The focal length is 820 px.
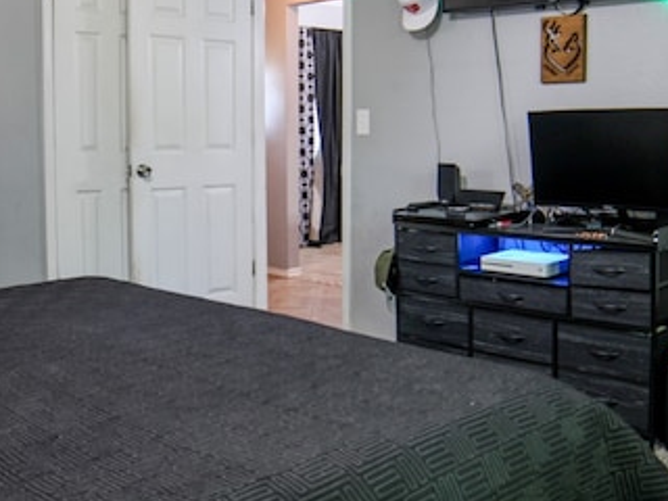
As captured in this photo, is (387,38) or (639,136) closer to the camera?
(639,136)

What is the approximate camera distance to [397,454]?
46.3 inches

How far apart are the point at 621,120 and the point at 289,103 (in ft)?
12.6

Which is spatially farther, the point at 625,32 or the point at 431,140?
the point at 431,140

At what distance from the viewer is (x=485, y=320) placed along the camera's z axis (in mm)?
3228

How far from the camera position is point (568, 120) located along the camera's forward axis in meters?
3.10

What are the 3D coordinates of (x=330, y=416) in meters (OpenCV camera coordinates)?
(0.00, 0.25, 1.29)

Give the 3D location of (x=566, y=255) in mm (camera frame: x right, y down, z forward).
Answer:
(899, 18, 3142)

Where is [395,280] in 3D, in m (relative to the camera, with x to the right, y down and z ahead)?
(0.27, 0.13, 3.59)

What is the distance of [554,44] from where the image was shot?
3.37 meters

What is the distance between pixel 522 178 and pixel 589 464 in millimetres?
2277

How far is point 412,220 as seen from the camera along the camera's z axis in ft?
11.2

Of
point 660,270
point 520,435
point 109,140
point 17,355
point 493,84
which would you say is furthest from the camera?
point 109,140

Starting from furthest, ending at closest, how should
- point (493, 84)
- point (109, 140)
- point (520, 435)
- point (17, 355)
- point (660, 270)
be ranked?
point (109, 140) → point (493, 84) → point (660, 270) → point (17, 355) → point (520, 435)

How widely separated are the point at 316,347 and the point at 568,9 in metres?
2.25

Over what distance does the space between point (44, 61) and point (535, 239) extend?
2560 millimetres

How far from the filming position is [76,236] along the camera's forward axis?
4.22 m

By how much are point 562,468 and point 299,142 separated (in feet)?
20.0

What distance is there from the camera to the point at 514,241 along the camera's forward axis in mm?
3365

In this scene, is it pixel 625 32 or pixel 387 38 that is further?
pixel 387 38

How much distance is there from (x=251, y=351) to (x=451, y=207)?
1993mm

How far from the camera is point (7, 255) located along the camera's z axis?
4.04 meters

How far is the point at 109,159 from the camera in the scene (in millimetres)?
4311
